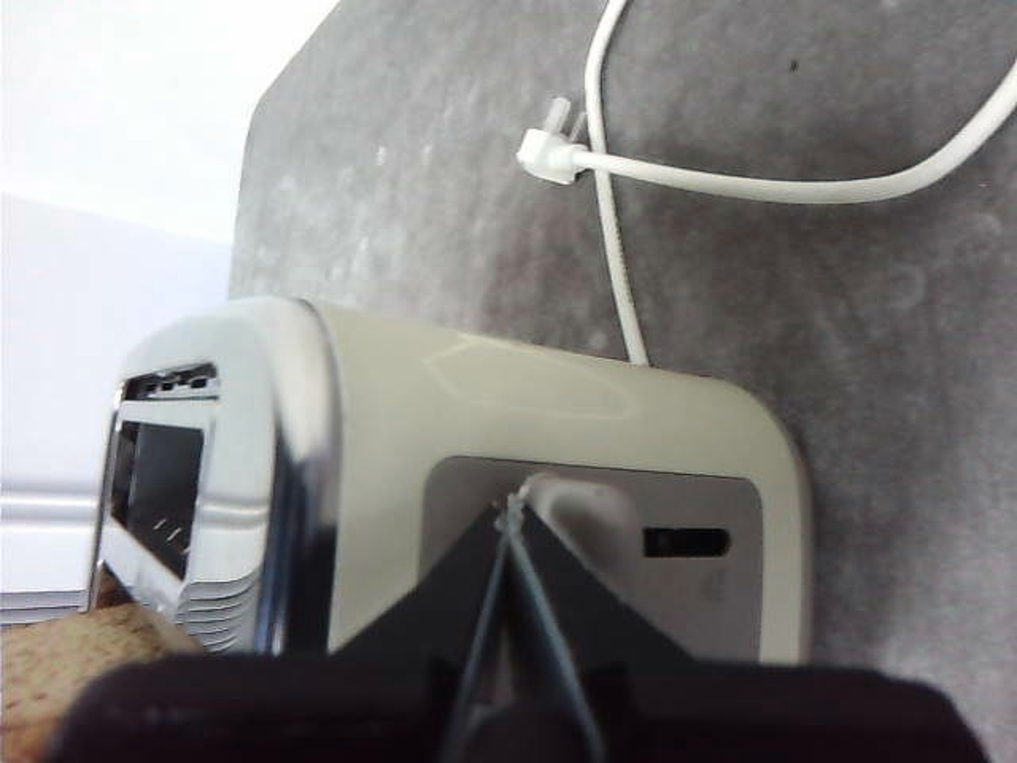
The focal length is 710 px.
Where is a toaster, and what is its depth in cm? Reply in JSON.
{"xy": [305, 449], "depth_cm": 13.4}
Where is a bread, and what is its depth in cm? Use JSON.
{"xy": [54, 655], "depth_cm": 21.6}
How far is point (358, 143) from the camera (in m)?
0.63
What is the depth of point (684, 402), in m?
0.21
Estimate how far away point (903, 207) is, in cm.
22.8
